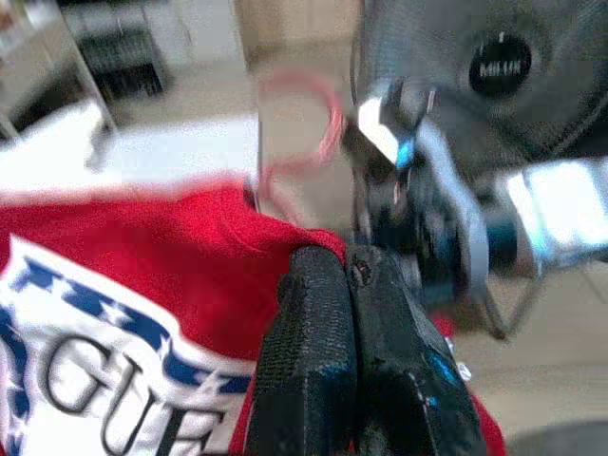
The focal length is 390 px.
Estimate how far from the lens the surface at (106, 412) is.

Around 0.184 m.

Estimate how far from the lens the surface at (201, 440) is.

Around 0.165 m.

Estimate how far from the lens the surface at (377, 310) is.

Around 0.066 m.

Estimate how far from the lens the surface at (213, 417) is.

Around 0.166 m.

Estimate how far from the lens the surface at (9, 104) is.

Around 0.914 m.

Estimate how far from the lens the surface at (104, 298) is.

Around 0.181 m.

